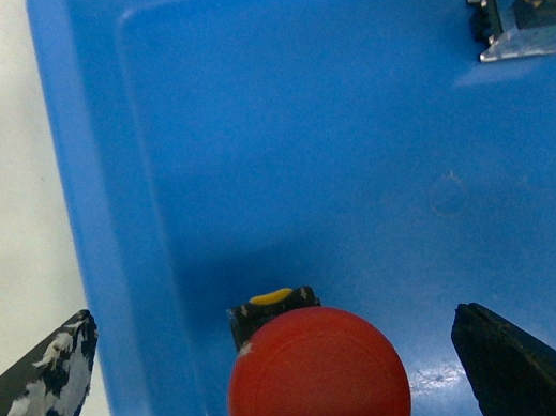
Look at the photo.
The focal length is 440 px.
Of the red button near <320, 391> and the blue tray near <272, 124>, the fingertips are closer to the red button.
